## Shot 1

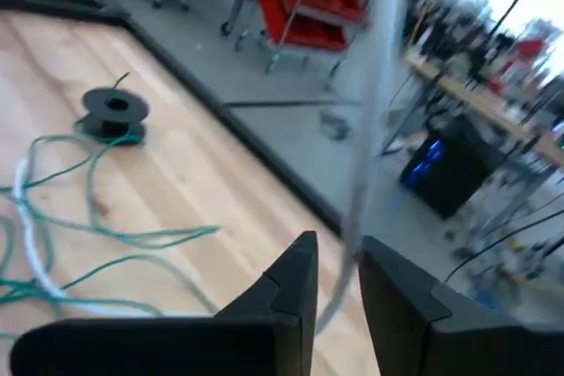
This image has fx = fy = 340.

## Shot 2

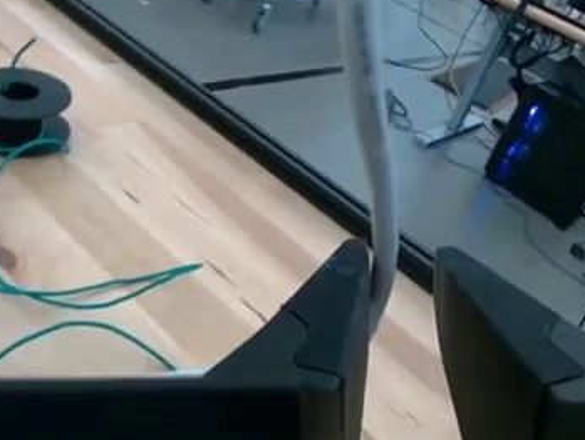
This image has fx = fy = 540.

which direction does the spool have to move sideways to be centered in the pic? right
